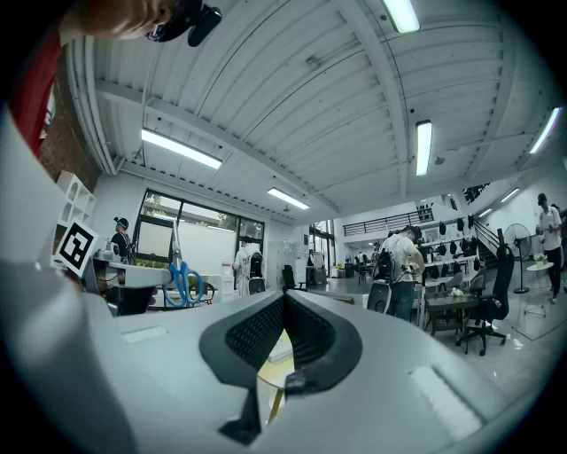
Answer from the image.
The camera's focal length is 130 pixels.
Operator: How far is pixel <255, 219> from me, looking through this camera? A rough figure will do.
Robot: 4.1 metres.
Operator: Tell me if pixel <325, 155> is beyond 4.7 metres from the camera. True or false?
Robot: False.
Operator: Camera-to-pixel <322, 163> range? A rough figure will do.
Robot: 2.1 metres.
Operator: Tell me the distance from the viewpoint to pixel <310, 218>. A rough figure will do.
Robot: 4.5 metres.
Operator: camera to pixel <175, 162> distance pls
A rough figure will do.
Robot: 1.9 metres.
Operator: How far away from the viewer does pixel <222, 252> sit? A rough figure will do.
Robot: 3.3 metres.
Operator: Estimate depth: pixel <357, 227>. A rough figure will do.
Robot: 5.4 metres.
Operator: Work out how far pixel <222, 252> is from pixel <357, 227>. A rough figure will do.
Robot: 5.2 metres.
